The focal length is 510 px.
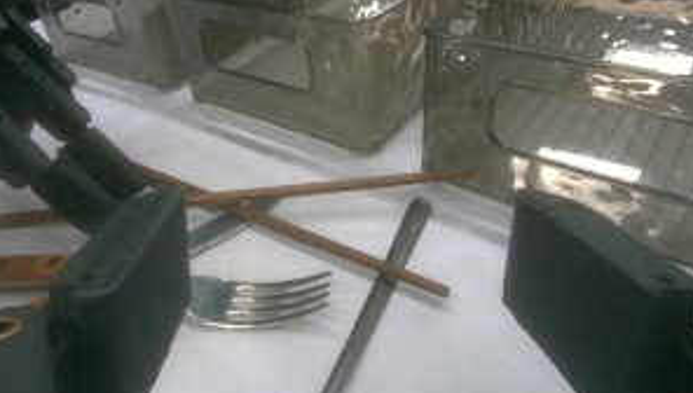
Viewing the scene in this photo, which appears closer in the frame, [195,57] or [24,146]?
[24,146]

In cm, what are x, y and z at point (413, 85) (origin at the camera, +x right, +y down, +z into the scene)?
(3.7, -6.3, 29.1)

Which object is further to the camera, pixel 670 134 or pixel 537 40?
pixel 537 40

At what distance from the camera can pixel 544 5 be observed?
1.126 feet

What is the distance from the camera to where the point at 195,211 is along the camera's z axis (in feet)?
0.836

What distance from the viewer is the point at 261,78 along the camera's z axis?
0.296 meters

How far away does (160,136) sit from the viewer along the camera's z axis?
0.313 m

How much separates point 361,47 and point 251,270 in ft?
0.380

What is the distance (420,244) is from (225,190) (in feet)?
0.347

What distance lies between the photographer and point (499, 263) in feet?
0.719

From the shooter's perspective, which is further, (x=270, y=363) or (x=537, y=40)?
(x=537, y=40)

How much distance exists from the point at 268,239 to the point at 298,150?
0.237ft

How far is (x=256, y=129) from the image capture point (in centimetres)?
31.0

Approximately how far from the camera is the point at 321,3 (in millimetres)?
455

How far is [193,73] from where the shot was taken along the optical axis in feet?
1.071

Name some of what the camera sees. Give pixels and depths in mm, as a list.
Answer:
- spoon handle (380, 279): 214 mm

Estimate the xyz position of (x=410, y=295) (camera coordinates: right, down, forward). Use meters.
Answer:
(0.025, 0.040, 0.207)

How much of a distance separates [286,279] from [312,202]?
5.1 centimetres
